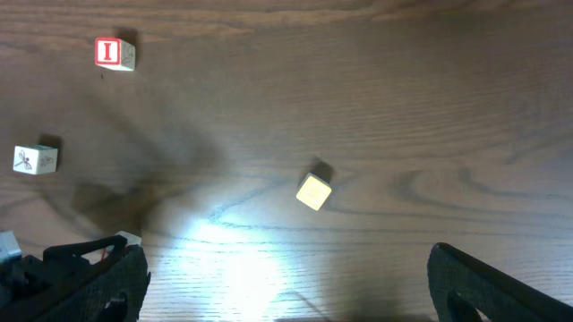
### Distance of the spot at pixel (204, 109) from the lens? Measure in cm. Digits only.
35.6

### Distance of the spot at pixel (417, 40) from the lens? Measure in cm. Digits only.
33.6

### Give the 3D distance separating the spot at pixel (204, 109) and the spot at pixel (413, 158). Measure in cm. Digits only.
26.0

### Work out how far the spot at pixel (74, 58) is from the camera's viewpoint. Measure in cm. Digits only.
35.8

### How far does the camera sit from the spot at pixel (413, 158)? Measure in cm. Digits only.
34.9

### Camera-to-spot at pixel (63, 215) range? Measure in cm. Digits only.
37.9

